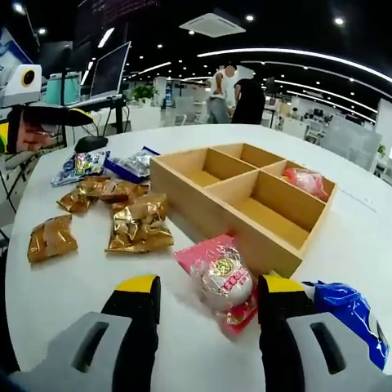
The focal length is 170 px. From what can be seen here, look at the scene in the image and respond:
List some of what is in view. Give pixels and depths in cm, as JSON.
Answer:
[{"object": "pink candy packet", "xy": [220, 279], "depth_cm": 10.3}, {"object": "wooden tray", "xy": [235, 192], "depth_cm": 19.8}]

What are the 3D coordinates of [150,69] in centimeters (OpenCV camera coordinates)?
(-156.9, -413.6, 436.7)

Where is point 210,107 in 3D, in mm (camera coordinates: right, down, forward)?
(236, -1622, 2847)

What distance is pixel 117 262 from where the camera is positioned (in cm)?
13.3

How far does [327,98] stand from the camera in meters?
3.784

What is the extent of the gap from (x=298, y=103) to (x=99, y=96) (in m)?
5.557

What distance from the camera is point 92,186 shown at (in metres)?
0.212

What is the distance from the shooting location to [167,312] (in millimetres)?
101

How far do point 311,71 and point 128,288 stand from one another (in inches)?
237.83

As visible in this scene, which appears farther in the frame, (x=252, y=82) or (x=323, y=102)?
(x=323, y=102)

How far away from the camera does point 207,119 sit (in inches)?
121.90

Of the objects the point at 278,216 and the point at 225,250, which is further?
the point at 278,216

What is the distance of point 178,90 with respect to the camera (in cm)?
449.7

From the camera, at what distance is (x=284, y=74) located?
12.941 feet

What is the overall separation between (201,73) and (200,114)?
2.459 m

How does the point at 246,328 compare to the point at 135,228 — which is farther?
the point at 135,228

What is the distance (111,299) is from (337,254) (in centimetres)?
22.5

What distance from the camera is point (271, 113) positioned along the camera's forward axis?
3037mm
